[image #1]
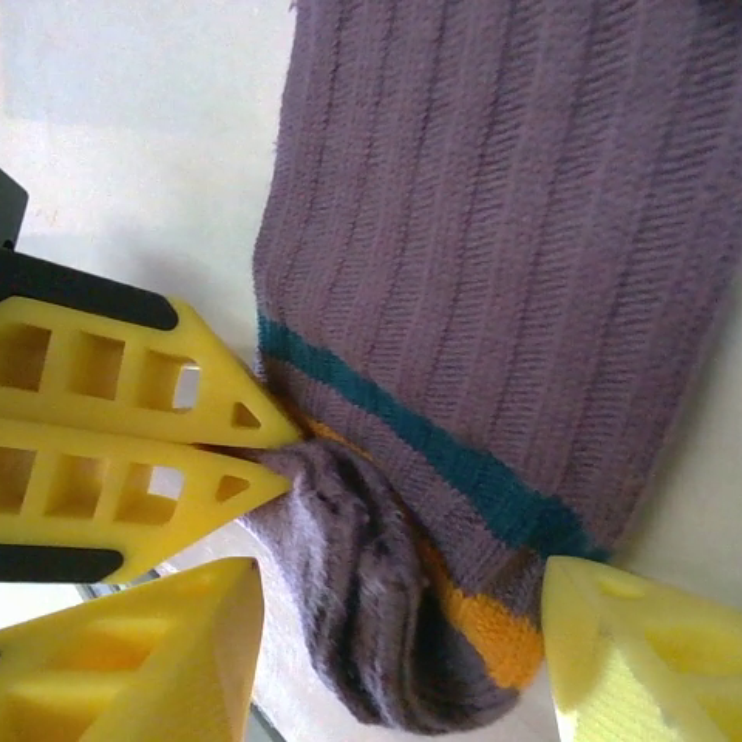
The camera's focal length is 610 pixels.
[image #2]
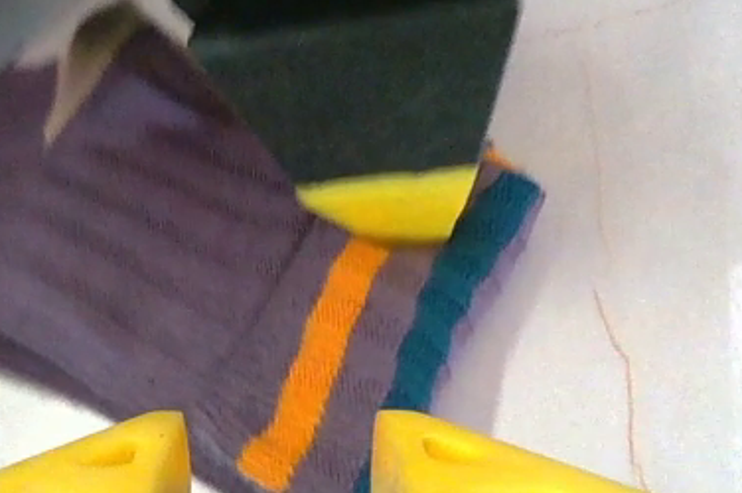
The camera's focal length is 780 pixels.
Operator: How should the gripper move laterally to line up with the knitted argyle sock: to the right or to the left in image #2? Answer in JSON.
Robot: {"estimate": "left"}
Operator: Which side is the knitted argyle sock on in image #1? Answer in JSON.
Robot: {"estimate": "right"}
